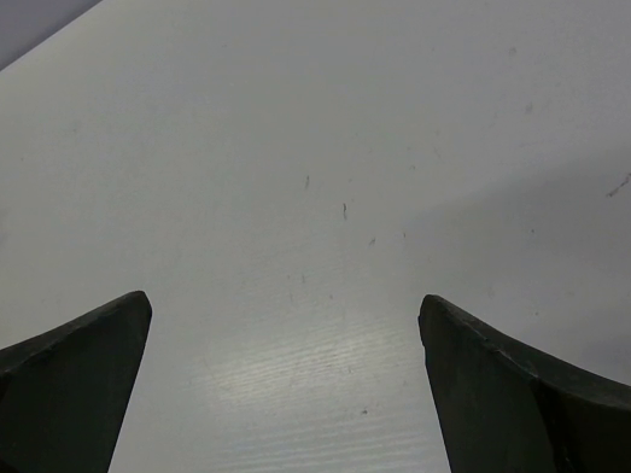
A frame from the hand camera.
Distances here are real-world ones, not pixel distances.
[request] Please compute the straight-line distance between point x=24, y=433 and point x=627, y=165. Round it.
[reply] ~27 centimeters
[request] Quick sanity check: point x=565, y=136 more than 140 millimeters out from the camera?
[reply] yes
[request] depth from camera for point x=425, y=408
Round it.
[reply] ~25 centimeters
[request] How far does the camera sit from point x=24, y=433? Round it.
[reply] ~8 centimeters
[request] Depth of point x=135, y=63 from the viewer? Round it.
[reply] ~44 centimeters
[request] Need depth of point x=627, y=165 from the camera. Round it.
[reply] ~24 centimeters
